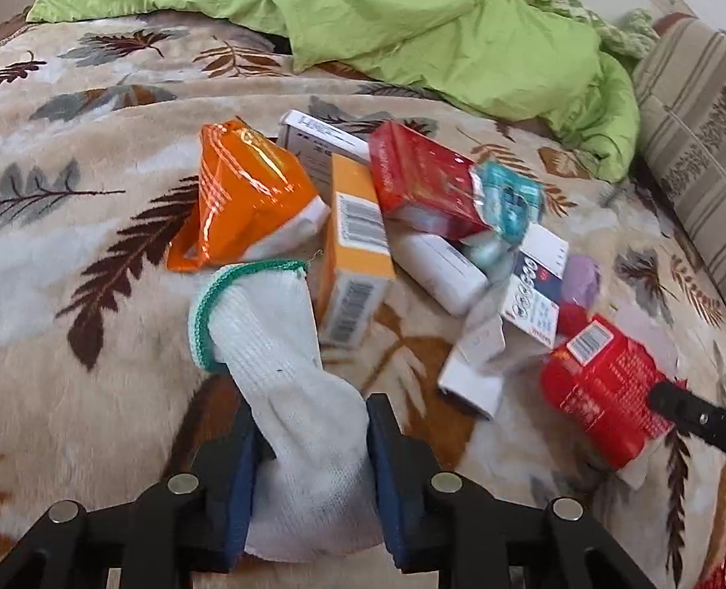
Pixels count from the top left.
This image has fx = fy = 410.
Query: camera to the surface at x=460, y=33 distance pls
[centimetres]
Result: 53.4 cm
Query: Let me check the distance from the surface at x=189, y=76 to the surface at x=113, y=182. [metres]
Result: 0.218 m
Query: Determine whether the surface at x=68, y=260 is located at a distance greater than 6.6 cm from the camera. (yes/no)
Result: yes
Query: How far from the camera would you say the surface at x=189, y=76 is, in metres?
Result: 0.352 m
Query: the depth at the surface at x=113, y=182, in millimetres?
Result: 207 mm
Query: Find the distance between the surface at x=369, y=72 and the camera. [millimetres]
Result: 513 mm
